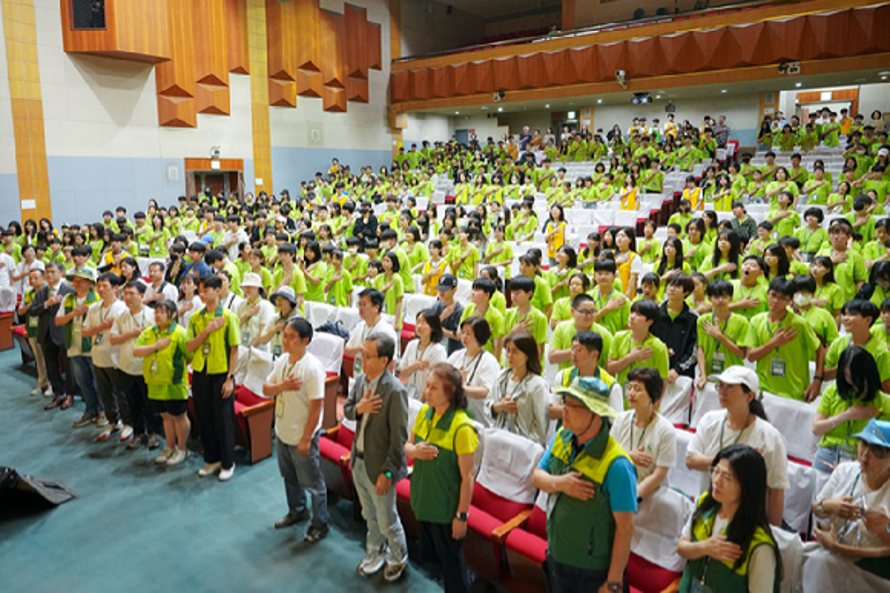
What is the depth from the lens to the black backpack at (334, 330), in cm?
650.4
